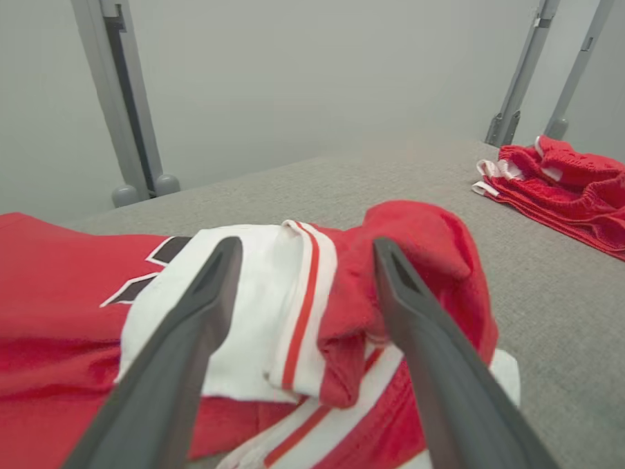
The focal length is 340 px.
Between the point at (43,25) and the point at (113,48), the more distant from the lens is the point at (113,48).
Straight-line distance, the point at (113,48) to the point at (156,359): 0.548 m.
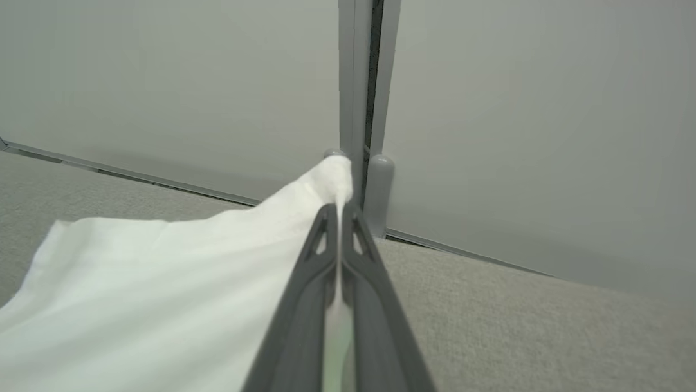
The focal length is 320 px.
Between the point at (692,156) and the point at (484,333), the more distant from the lens is the point at (692,156).
Straight-line distance, the point at (608,356) to the point at (611,367): 0.007 m.
